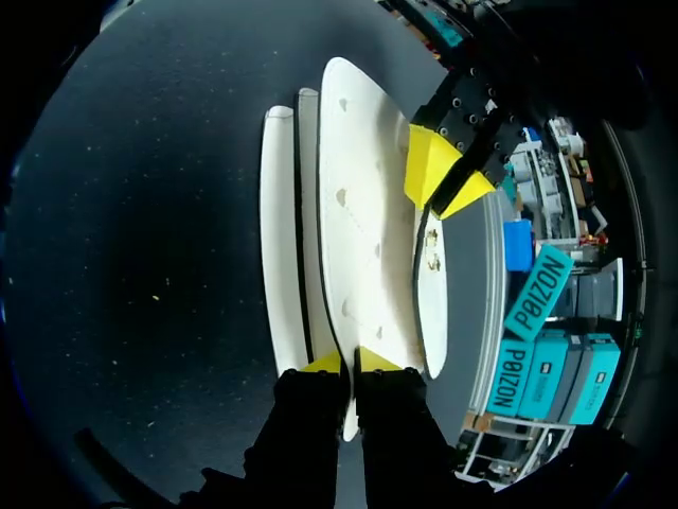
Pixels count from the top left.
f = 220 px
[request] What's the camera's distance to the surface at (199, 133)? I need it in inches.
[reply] 3.5 in
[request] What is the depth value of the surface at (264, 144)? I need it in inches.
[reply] 4.6 in
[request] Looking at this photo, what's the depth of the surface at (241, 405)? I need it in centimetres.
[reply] 10.3 cm
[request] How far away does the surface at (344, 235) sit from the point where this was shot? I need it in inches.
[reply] 3.9 in
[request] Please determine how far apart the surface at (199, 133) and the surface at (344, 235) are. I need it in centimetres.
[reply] 10.4 cm
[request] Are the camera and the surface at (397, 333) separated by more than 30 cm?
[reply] no
